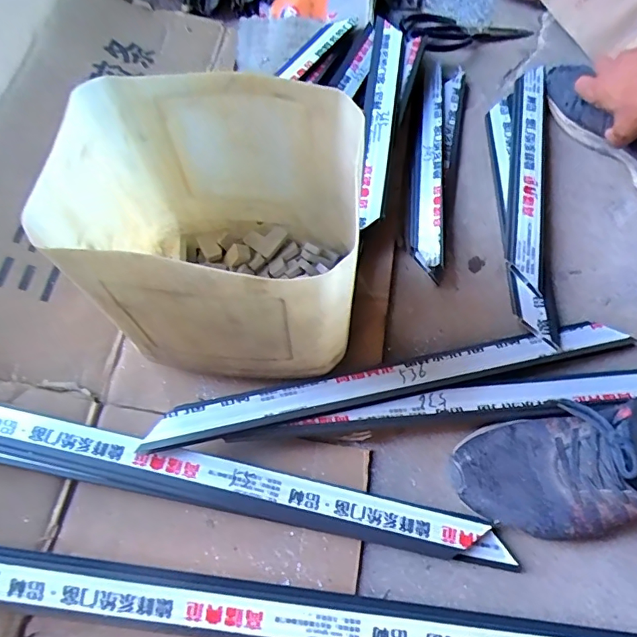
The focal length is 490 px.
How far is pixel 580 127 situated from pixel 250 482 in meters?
0.620

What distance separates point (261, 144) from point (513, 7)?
57.8 cm

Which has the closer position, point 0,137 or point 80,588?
point 80,588

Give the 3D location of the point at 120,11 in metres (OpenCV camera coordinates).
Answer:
(-0.277, -0.429, 0.682)

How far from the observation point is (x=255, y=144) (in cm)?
44.4

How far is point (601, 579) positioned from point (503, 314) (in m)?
0.274

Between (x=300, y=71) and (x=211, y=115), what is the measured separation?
0.989 ft

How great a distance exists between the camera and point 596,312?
1.837 feet

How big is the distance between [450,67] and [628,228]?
32.9cm

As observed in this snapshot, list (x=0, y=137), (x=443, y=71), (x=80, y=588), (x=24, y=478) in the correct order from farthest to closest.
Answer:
(x=443, y=71) → (x=0, y=137) → (x=24, y=478) → (x=80, y=588)

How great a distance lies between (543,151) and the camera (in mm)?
626

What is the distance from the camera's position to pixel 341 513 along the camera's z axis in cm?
44.7

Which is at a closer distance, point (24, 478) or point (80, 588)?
point (80, 588)

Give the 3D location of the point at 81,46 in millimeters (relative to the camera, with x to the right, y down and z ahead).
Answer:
(-308, -354, 635)

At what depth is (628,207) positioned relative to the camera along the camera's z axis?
62.1 cm

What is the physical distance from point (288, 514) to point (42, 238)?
1.012 feet

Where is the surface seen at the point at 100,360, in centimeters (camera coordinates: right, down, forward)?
(-23.1, 4.4, 51.6)

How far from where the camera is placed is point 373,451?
49.8 centimetres

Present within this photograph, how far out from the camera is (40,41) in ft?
1.901

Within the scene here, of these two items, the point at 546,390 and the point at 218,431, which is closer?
the point at 218,431

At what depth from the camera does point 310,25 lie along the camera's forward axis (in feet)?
2.309

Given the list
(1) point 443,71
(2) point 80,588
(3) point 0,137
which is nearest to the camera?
(2) point 80,588

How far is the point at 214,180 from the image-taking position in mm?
495
